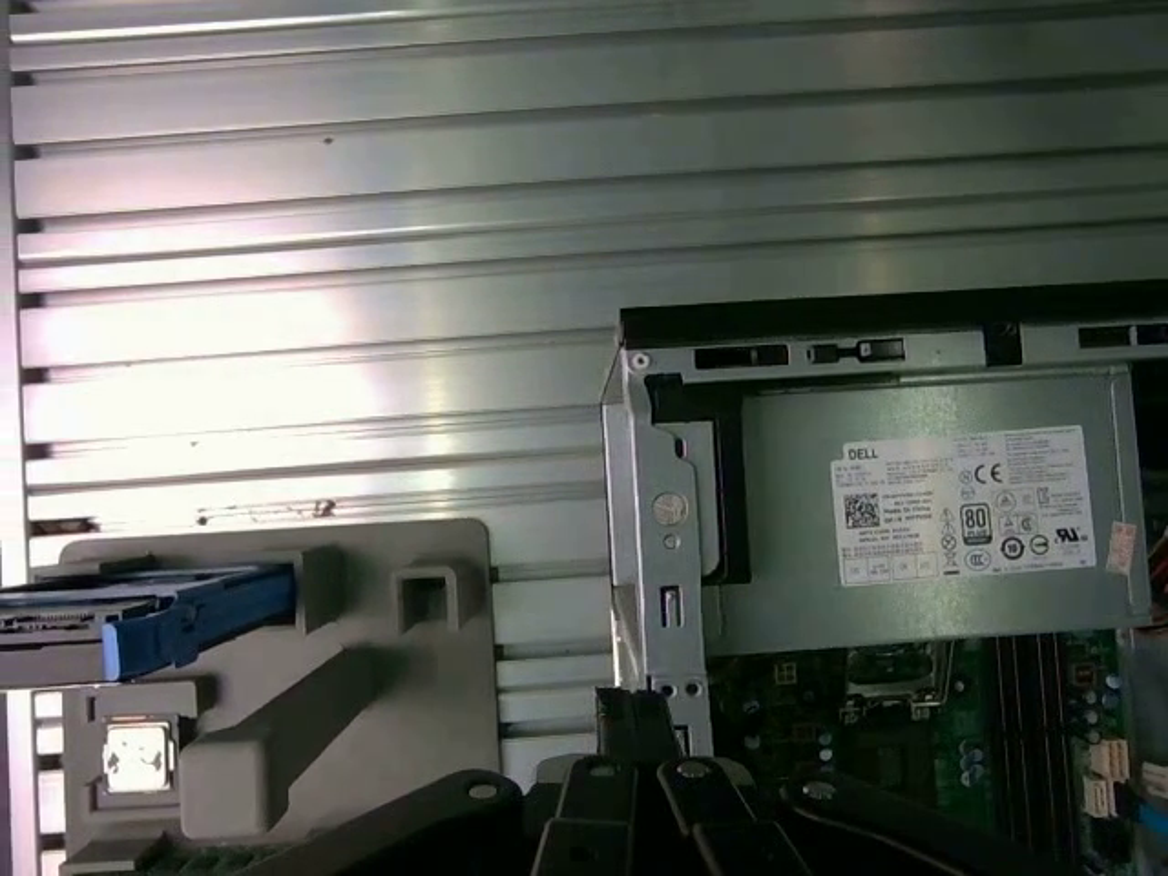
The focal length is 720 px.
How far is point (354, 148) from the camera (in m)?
0.381
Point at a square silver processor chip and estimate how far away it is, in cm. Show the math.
Pixel: (139, 747)
Endpoints: (138, 721), (138, 792)
Size in pixels = 792 − 721 = 71 px
Physical size ≈ 3.4 cm
Distance from the camera = focal length × physical size / size in pixels = 720 × 3.4 / 71 = 34.5 cm
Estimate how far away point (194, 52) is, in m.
0.382
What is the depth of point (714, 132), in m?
0.383
